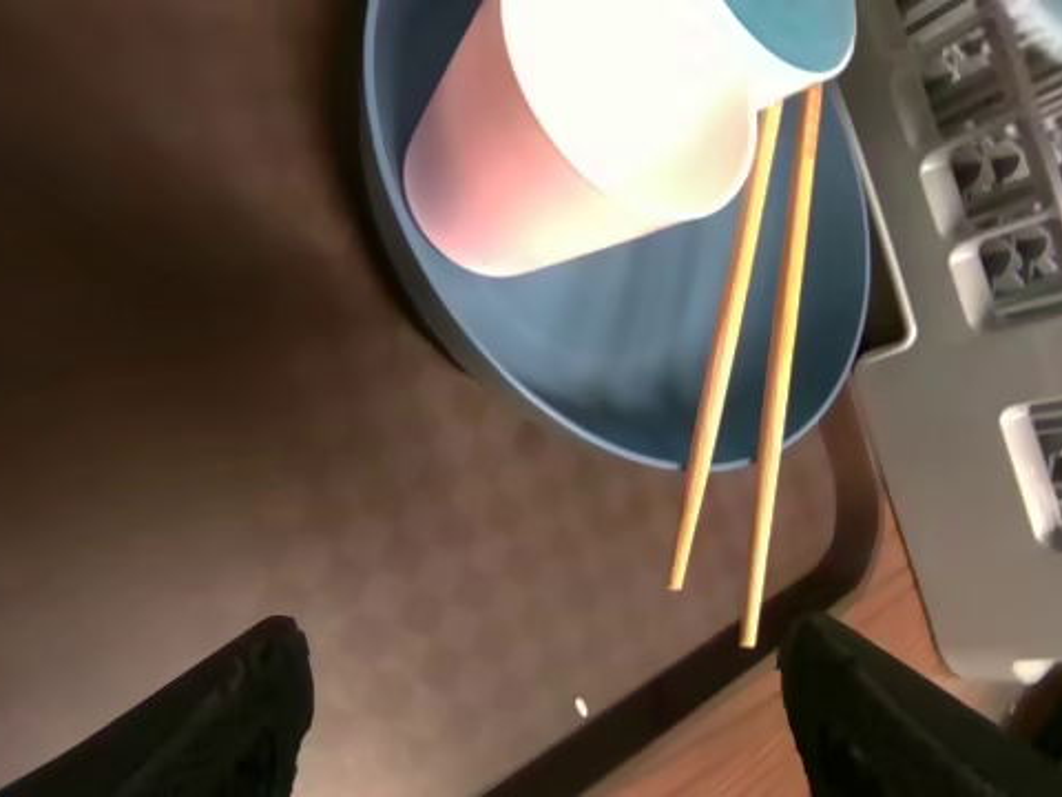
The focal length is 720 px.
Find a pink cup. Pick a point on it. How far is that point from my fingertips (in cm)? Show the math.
Where the fingertips would meet: at (533, 654), depth: about 9.5 cm
Pink cup: at (582, 147), depth: about 15.4 cm
Ahead = object depth - fingertip depth = 15.4 - 9.5 = 5.9 cm
Right of the fingertips: about 1.0 cm
Down from the fingertips: about -8.8 cm
Straight-line distance = sqrt(ahead^2 + right^2 + down^2) = sqrt(5.9^2 + 1.0^2 + (-8.8)^2) = 10.6 cm
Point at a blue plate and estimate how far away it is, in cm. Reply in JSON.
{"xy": [582, 333], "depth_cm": 25.2}
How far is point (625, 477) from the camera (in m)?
0.255
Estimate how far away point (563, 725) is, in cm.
22.5
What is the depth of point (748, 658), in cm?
25.9
